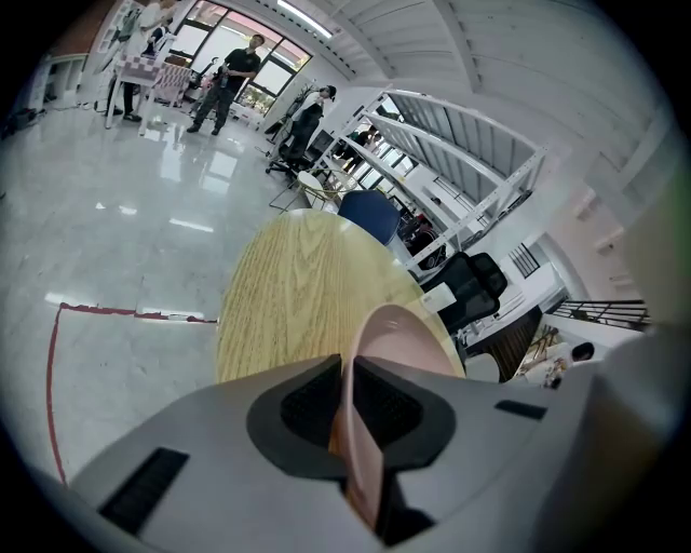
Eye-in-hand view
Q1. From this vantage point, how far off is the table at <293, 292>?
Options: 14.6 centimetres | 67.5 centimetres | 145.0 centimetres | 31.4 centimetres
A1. 14.6 centimetres

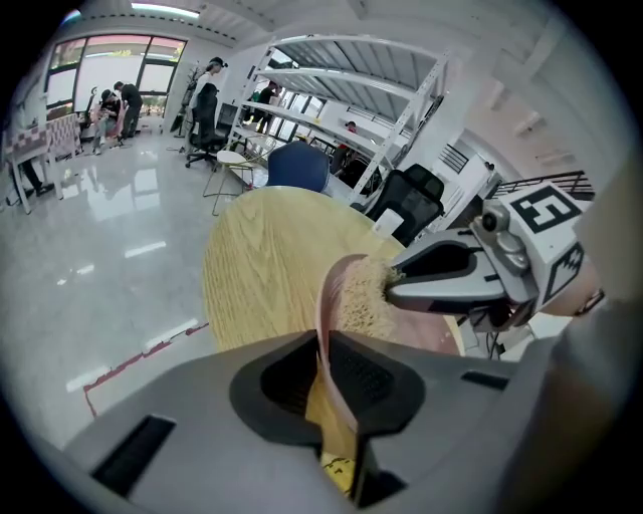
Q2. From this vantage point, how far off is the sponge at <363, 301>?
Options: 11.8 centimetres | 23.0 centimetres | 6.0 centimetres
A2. 11.8 centimetres

